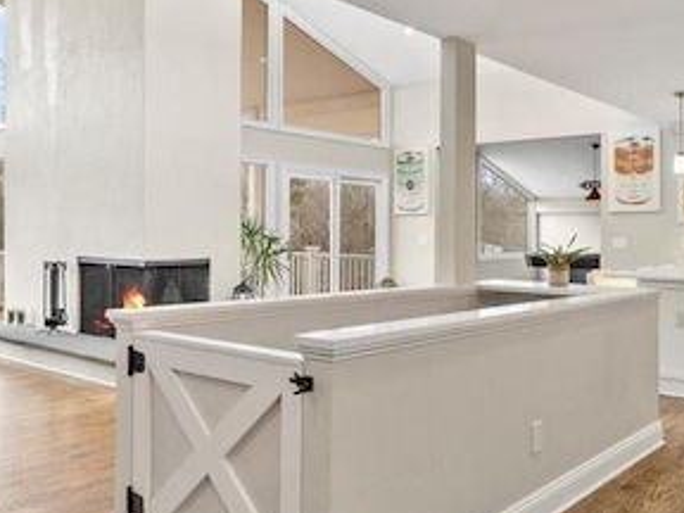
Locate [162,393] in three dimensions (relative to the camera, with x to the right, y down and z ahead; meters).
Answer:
(-0.62, 0.49, 2.84)

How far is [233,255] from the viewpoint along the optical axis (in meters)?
7.48

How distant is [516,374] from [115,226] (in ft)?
16.3

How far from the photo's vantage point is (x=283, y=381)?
233 centimetres

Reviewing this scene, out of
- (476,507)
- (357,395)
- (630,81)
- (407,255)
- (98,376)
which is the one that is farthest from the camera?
(407,255)

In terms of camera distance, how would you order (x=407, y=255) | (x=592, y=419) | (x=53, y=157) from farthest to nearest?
(x=407, y=255) > (x=53, y=157) > (x=592, y=419)

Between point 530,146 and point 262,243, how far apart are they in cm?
363

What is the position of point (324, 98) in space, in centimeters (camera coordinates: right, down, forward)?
(-18, -206, 948)

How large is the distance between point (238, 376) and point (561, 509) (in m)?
1.68

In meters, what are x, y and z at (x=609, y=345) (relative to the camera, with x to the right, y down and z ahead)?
(1.42, 0.48, 3.63)

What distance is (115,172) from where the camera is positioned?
7.03 metres

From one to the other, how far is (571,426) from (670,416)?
5.98 ft

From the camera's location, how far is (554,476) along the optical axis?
3212mm

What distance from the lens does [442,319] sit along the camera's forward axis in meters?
2.67

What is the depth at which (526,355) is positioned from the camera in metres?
3.00

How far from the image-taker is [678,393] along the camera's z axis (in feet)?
17.2

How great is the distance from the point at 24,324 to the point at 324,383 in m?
6.77

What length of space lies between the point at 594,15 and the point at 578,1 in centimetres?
27

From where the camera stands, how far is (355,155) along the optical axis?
31.5 feet

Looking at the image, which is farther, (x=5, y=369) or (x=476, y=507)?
(x=5, y=369)

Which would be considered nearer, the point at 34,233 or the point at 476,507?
the point at 476,507

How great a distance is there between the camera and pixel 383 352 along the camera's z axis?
7.68 ft

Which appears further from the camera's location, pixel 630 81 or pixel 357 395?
pixel 630 81
